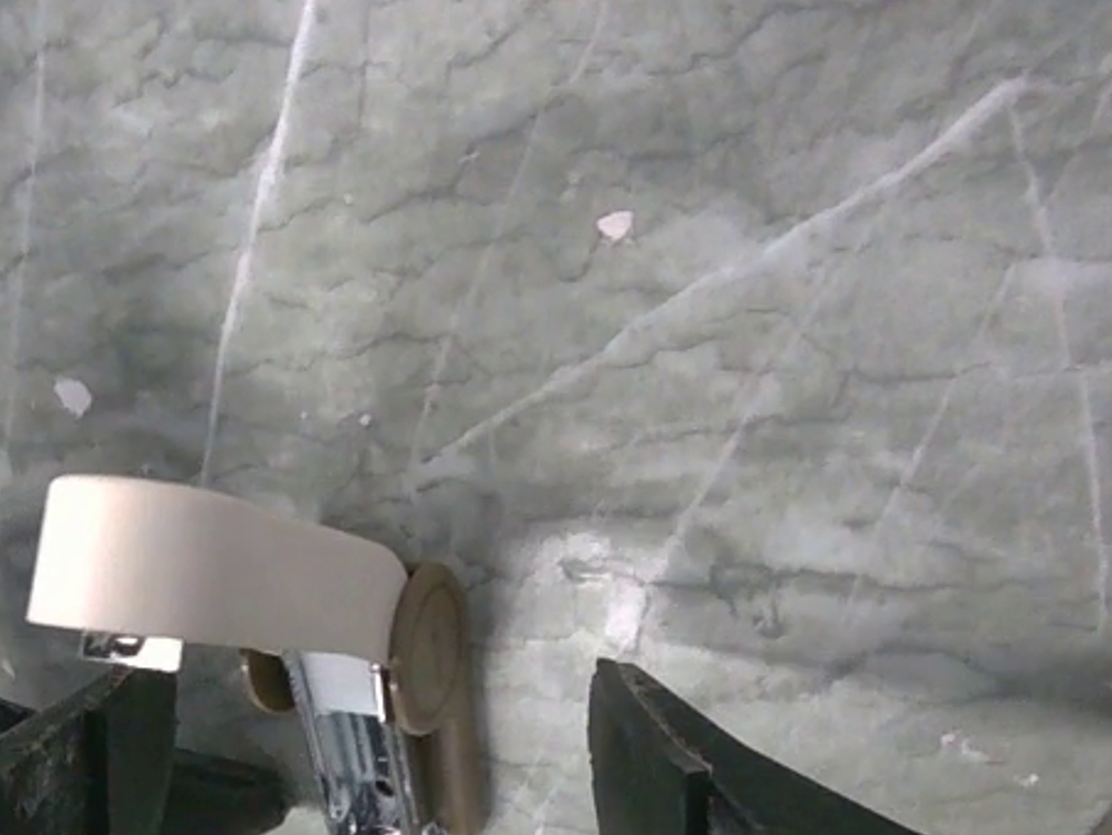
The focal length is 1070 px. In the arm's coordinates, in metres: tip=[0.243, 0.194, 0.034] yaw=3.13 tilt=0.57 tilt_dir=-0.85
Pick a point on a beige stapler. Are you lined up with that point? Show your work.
Beige stapler: pixel (209, 566)
Going straight down, the gripper lands at: (407, 654)
Gap right in the image ≈ -0.009 m
Gap up in the image ≈ 0.029 m
Image right, in the arm's axes = (cos(yaw), sin(yaw)) = (cos(3.13), sin(3.13)) = (-1.000, 0.012)
Image up, in the arm's axes = (-sin(yaw), cos(yaw)) = (-0.012, -1.000)
Move = gap right × image right + gap up × image up = -0.009 × (-1.000, 0.012) + 0.029 × (-0.012, -1.000) = (0.009, -0.029) m
Goal = tip + move = (0.243, 0.194) + (0.009, -0.029) = (0.252, 0.165) m
Distance to move = √(0.009² + (-0.029)²) = 0.030 m
Lined up (within 0.02 m)? 0.030 ≥ 0.02, so no
